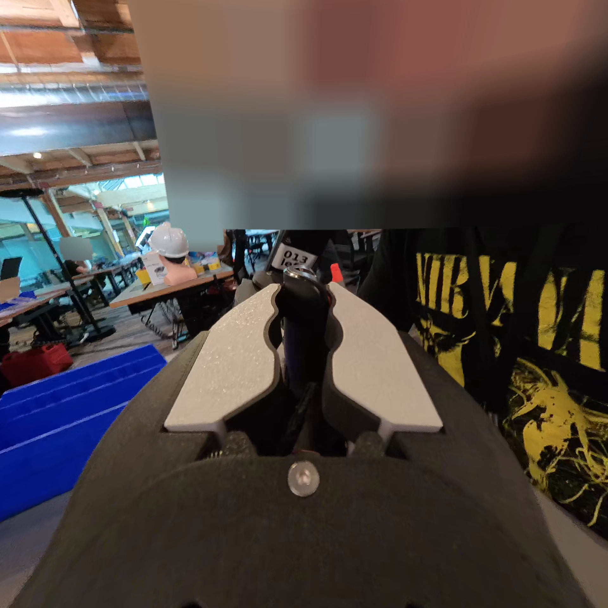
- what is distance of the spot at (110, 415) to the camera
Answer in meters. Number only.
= 0.339
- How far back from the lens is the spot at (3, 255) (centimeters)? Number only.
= 495.0
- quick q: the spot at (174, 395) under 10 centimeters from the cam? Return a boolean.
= True
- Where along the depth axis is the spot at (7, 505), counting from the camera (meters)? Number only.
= 0.329
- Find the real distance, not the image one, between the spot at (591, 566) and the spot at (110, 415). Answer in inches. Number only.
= 19.8
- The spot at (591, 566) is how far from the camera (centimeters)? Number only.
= 19.6
